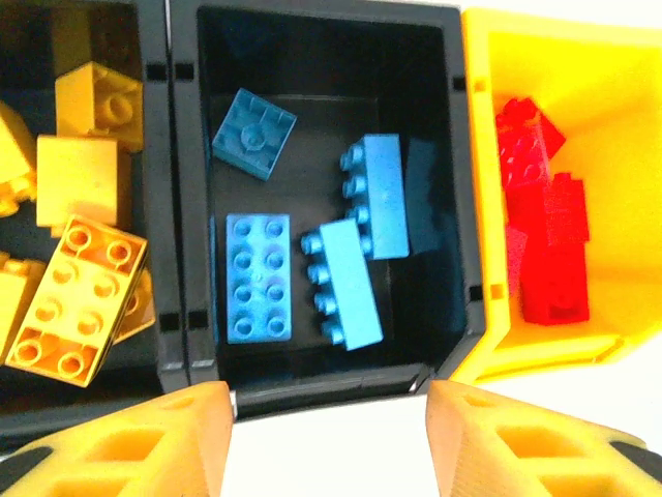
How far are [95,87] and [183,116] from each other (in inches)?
2.85

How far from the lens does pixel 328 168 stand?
23.2 cm

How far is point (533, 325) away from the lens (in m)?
0.245

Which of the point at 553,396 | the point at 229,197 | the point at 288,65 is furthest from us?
the point at 553,396

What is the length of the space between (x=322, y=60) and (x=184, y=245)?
0.113 meters

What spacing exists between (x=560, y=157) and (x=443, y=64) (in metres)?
0.136

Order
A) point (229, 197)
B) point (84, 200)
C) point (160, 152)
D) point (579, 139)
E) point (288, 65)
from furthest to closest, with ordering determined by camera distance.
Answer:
point (579, 139)
point (229, 197)
point (288, 65)
point (84, 200)
point (160, 152)

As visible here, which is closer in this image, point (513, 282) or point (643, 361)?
point (513, 282)

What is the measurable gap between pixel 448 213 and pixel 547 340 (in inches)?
4.13

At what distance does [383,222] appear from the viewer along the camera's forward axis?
205mm

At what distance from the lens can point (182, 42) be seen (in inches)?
5.67

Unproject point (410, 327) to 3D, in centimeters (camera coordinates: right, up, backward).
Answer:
(4.5, -4.2, -21.7)

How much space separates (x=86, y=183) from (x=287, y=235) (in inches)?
3.64

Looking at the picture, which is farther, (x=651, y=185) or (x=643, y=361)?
(x=643, y=361)

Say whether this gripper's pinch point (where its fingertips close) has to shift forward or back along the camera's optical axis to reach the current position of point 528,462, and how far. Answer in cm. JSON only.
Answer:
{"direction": "back", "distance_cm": 3.4}

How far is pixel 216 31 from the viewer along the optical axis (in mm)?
162

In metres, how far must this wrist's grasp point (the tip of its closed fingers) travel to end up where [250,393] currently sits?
0.096

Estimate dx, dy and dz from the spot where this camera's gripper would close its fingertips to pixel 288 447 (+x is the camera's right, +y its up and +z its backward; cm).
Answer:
(-2.2, -7.5, -13.3)

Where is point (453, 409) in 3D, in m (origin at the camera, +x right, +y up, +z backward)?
(0.024, -0.030, -0.075)

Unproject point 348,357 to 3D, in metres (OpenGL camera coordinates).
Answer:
(0.012, -0.056, -0.210)

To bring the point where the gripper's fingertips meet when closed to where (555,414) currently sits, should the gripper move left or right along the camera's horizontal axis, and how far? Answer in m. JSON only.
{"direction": "right", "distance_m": 0.040}

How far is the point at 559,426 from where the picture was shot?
0.068 m

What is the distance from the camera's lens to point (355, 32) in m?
0.172

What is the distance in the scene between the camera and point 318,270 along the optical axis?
0.202 metres

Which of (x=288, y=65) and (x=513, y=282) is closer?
(x=288, y=65)

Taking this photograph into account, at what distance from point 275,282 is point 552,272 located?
165 millimetres

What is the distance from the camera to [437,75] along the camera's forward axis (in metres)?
0.177
